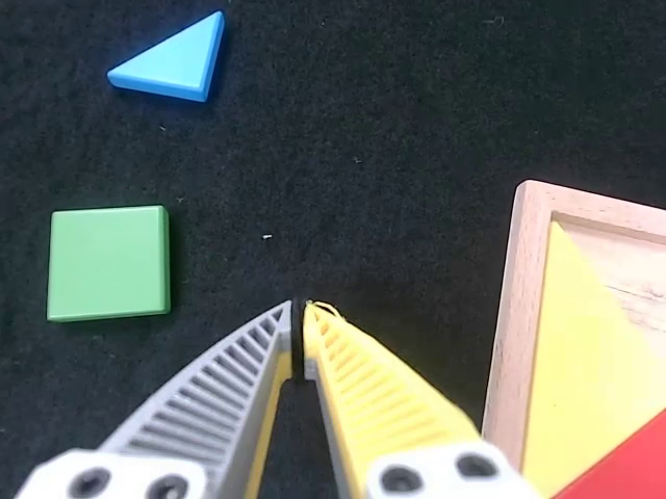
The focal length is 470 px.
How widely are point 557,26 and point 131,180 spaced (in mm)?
176

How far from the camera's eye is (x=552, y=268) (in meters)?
0.167

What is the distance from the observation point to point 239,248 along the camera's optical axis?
0.535 feet

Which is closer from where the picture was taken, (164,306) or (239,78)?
(164,306)

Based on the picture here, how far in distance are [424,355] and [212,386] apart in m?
0.082

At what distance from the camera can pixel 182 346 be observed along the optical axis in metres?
0.155

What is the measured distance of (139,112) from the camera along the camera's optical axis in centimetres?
17.3

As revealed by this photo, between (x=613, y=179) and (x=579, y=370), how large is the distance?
7.2 cm

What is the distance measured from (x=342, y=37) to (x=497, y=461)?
0.524 ft

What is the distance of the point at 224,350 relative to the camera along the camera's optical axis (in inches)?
4.44

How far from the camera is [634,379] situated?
15.8cm

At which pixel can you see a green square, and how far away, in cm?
(108, 262), 15.1 cm

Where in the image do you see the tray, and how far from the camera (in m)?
(513,333), 0.161 m

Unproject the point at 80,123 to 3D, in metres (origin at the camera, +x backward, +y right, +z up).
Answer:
(-0.171, -0.087, 0.043)

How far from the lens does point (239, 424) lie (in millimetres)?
90

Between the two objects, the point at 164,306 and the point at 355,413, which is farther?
the point at 164,306

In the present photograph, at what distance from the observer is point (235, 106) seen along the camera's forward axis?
0.176 m

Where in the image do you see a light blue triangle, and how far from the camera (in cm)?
(172,62), 17.1 cm

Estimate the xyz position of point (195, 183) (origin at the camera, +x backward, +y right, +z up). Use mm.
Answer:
(-168, -45, 21)
